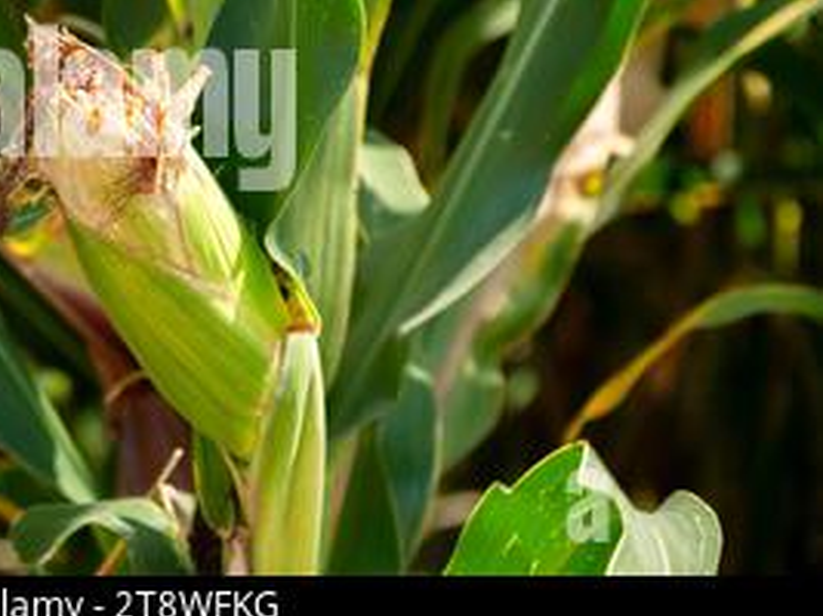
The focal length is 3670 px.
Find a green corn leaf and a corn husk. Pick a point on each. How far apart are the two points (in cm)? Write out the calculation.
Green corn leaf: pixel (294, 23), depth ≈ 148.4 cm
Corn husk: pixel (183, 278), depth ≈ 145.6 cm
Difference across the image ≈ 11.2 cm
Depth difference = 148.4 - 145.6 = 2.8 cm
Total distance = √(difference across the image² + depth difference²) = √(11.2² + 2.8²) = 11.5 cm
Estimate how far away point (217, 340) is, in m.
1.480
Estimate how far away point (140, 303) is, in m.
1.472
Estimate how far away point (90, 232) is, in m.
1.444
